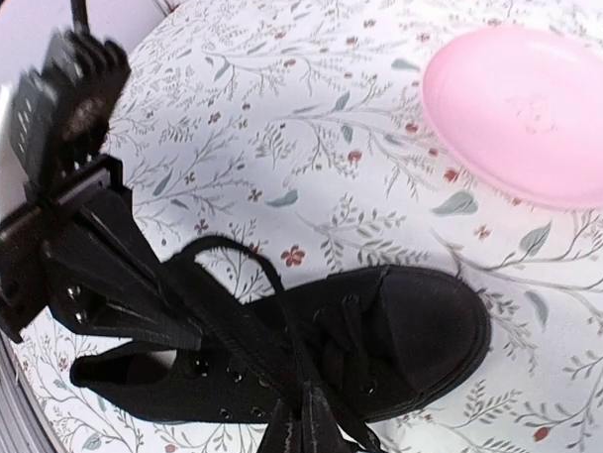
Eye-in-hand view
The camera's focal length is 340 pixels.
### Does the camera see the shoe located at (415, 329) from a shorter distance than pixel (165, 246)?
Yep.

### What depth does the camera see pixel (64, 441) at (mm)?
Pixel (64, 441) is at a depth of 227 mm.

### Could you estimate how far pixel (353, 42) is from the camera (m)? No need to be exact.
From the viewpoint of this photo, pixel (353, 42) is 0.33 m away.

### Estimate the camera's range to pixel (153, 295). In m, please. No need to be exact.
The camera is separated from pixel (153, 295) by 0.13 m.

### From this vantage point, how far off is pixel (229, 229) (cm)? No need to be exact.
From the viewpoint of this photo, pixel (229, 229) is 27 cm away.

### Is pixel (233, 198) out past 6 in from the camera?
Yep.

